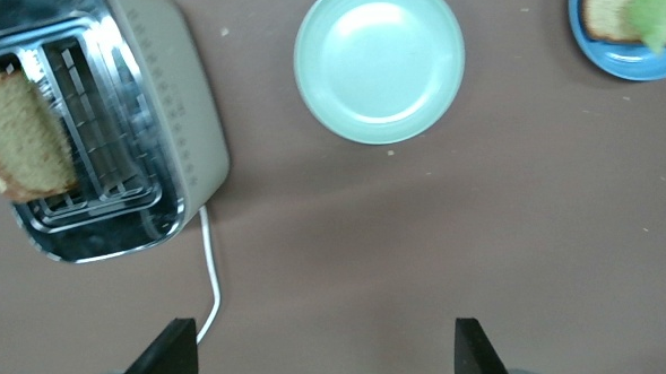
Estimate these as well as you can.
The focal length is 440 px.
Horizontally speaking, is the mint-green plate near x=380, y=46 right of the tool tip? Answer yes or no.
yes
From the jaws, how far left or right is the toaster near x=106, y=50? Answer in a sentence.
Measured sideways from the fingers, the position of the toaster is 19.4 centimeters left.
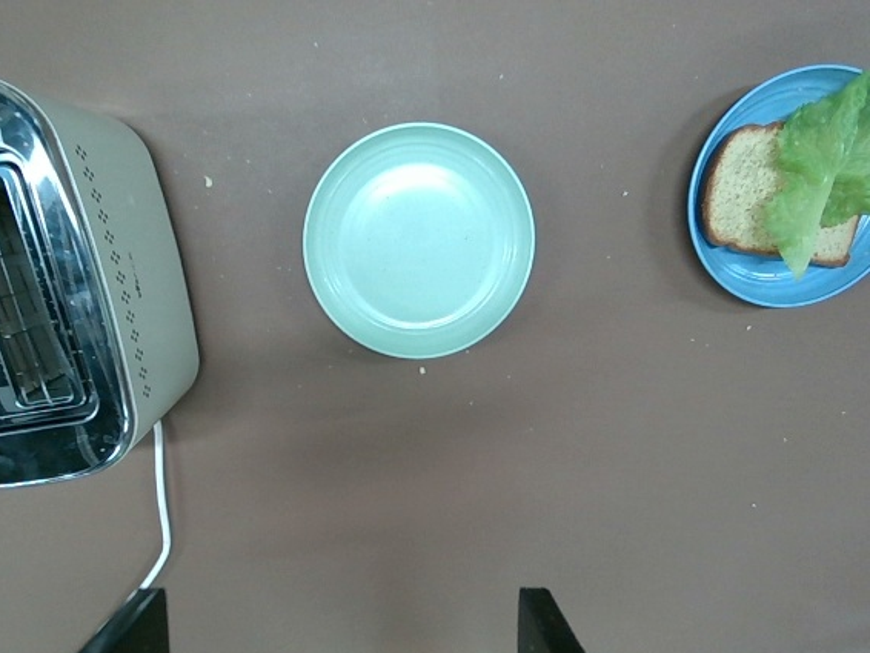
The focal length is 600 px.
Horizontally speaking, is the mint-green plate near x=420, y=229 right of the tool tip? Answer yes or no.
yes
From the jaws, how far left or right is the toaster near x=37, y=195? Answer in a sentence.
Measured sideways from the fingers, the position of the toaster is 19.1 centimeters left.
